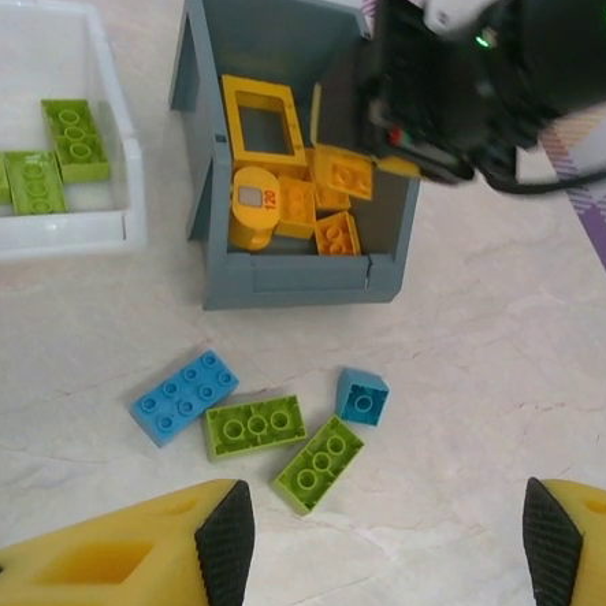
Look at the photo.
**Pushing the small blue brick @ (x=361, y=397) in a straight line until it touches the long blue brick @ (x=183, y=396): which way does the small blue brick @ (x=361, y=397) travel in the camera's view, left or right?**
left

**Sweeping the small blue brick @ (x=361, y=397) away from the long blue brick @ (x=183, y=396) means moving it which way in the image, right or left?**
right

